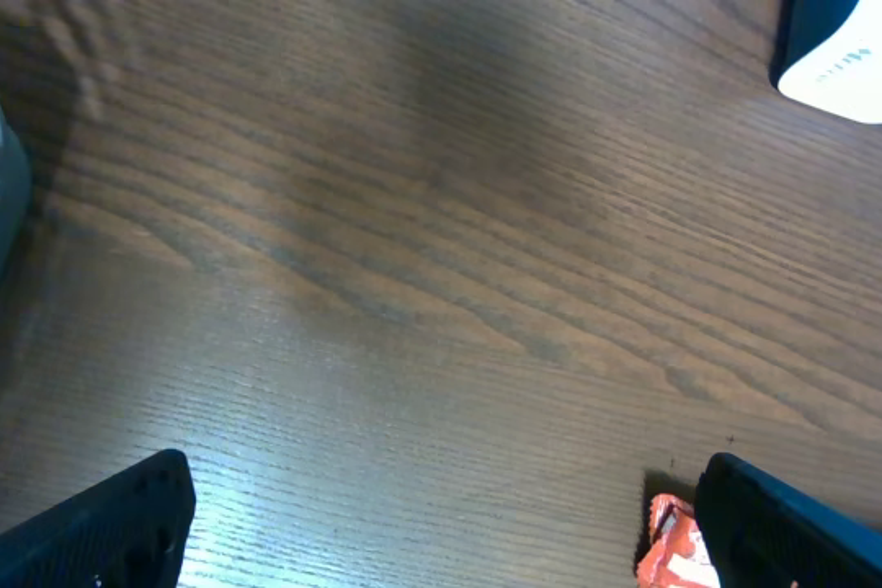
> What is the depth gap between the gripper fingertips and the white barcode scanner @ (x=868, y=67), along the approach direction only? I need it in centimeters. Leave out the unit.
23.3
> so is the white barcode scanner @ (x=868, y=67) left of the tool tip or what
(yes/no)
no
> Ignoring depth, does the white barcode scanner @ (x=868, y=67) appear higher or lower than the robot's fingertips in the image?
higher
